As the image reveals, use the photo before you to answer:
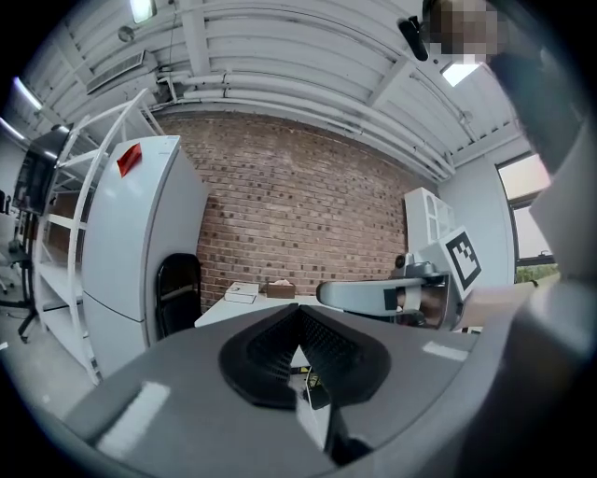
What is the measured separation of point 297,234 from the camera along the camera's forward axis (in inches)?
46.69

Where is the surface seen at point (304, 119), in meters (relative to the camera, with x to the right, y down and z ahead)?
(0.069, -1.373, 1.372)

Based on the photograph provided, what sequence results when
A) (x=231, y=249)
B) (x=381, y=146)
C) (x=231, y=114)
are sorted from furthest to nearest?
1. (x=381, y=146)
2. (x=231, y=114)
3. (x=231, y=249)

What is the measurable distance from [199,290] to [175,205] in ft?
1.996

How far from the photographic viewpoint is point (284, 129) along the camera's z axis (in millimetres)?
1322

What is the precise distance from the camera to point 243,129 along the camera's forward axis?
1.210 m

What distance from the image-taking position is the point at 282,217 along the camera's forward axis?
1177 millimetres

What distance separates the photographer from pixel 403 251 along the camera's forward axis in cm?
147.1

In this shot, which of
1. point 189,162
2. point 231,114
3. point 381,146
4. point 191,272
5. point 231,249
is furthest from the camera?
point 381,146

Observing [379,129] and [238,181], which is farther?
[379,129]

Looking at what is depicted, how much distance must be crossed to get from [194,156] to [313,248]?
1431mm

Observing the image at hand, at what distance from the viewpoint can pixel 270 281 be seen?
108.2 cm

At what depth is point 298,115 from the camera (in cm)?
131.5

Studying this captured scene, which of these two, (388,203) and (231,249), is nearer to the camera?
(231,249)

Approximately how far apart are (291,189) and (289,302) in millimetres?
926

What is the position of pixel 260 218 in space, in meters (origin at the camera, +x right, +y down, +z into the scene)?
(-0.312, -0.149, 1.132)

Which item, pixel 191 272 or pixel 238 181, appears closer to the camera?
pixel 191 272

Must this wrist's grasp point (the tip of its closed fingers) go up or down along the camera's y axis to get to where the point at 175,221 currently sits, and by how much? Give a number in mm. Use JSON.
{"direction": "up", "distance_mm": 135}

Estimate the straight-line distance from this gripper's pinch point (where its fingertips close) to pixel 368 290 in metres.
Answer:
0.059

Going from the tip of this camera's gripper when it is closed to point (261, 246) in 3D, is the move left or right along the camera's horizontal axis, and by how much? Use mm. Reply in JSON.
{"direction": "left", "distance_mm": 304}

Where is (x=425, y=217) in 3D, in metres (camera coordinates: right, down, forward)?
(1.389, -0.217, 1.224)

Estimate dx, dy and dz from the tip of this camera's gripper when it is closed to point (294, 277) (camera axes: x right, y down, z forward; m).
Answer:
(-0.044, 0.283, 1.021)

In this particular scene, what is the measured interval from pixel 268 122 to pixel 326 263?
1.608m

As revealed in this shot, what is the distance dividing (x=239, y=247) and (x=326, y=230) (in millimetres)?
765

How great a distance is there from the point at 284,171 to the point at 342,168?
65.4 centimetres

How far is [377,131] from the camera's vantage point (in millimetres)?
1303

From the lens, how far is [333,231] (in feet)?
4.177
